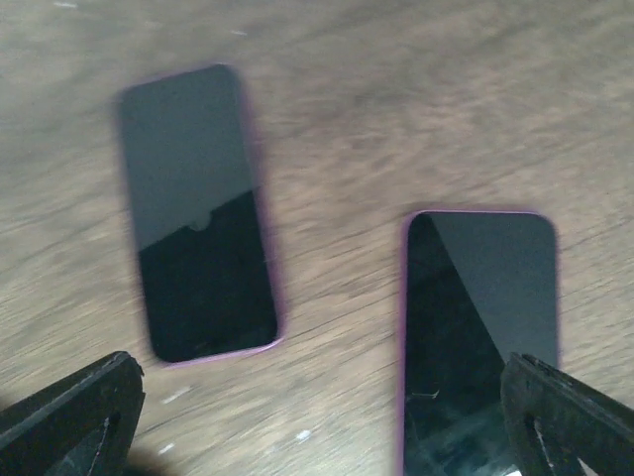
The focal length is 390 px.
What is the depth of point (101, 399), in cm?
7.8
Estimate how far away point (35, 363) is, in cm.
20.5
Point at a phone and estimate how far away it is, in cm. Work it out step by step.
Position in the image: (192, 158)
Edge pixels: (178, 74), (222, 355)
Size in pixels = √((222 - 178)² + (355 - 74)²) = 284 px
Physical size ≈ 14.8 cm
Depth = focal length · physical size / size in pixels = 390 · 14.8 / 284 = 20.3 cm
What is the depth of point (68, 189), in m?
0.210
